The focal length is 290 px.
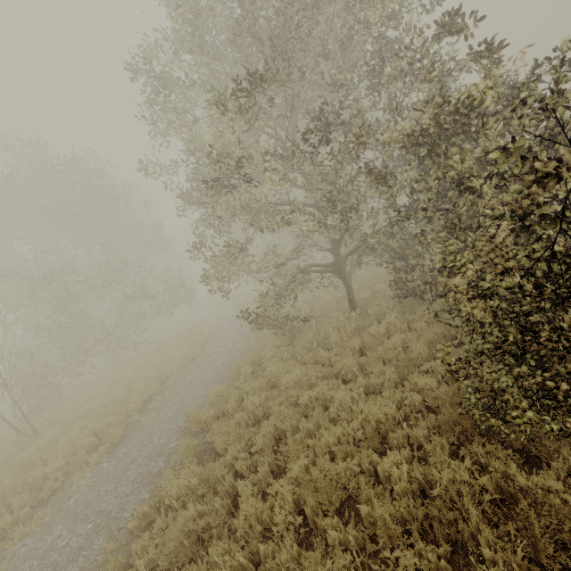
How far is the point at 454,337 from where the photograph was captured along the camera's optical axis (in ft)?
18.9

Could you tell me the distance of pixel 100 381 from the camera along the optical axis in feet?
50.4

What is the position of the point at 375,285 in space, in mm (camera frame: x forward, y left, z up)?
(14609, -4588, 23)

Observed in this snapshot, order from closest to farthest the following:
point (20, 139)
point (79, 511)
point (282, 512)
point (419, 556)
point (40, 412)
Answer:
1. point (419, 556)
2. point (282, 512)
3. point (79, 511)
4. point (40, 412)
5. point (20, 139)

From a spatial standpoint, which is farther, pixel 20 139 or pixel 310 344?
pixel 20 139

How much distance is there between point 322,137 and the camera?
5367mm

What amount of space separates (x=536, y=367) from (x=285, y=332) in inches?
296

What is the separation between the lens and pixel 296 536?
4.03 m

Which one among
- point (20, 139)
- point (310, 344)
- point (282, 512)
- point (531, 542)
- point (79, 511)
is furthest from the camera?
point (20, 139)

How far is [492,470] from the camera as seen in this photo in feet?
12.0

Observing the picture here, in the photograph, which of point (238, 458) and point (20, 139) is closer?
point (238, 458)

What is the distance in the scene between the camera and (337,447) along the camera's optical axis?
5.07 meters

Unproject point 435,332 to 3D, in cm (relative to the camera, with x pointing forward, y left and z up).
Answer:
(707, -372, -116)

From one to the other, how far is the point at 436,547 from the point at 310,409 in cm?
356

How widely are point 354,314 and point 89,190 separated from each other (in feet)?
55.2

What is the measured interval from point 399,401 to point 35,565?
770 centimetres

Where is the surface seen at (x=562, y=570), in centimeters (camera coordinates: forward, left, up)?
(288, -279, -287)

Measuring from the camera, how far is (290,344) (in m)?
10.4

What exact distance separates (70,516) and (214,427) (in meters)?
3.84

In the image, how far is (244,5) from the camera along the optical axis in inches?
290

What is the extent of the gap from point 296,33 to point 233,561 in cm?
961

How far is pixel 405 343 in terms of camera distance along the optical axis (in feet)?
26.0
